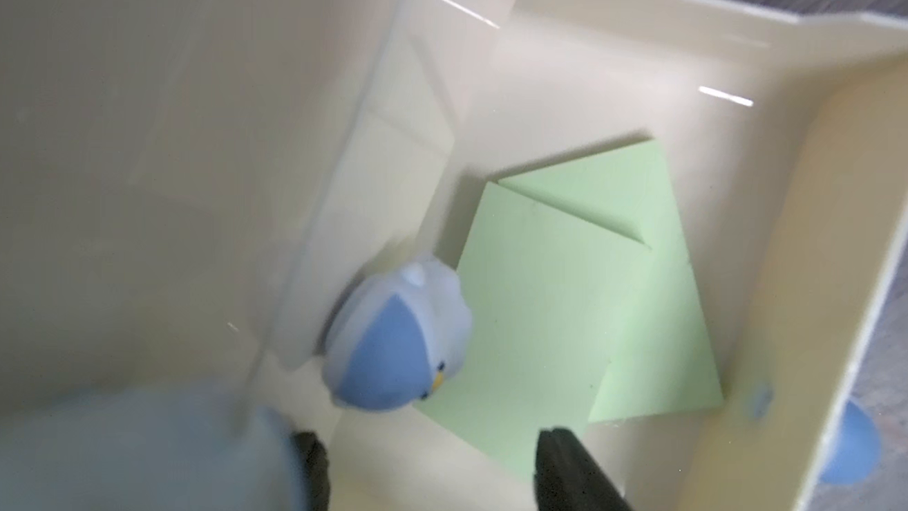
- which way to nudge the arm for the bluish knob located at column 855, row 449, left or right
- Right.
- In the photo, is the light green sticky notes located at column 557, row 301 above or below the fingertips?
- The light green sticky notes located at column 557, row 301 appears above the fingertips in the photo.
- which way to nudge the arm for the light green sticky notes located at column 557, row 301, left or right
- Right.
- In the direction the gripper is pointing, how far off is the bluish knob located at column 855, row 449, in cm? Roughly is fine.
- 1 centimeter.
